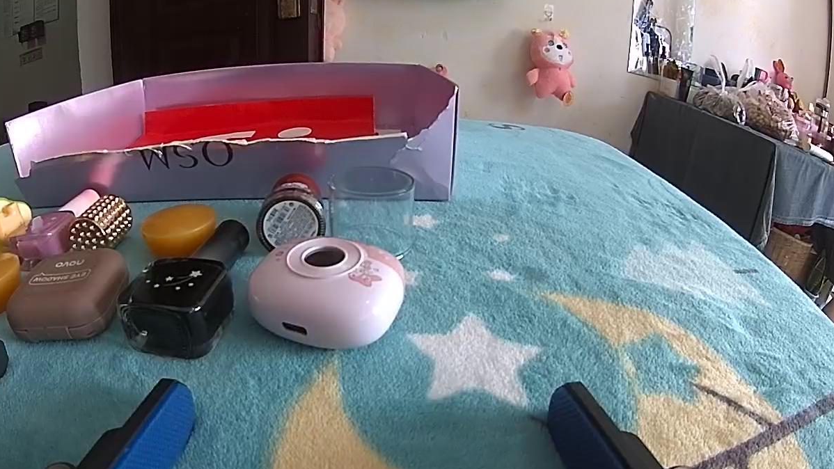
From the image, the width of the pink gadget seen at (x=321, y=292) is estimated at 2.0 inches.
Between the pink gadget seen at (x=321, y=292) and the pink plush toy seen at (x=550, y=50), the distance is 52.7 inches.
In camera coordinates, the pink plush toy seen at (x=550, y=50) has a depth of 44.4 inches.
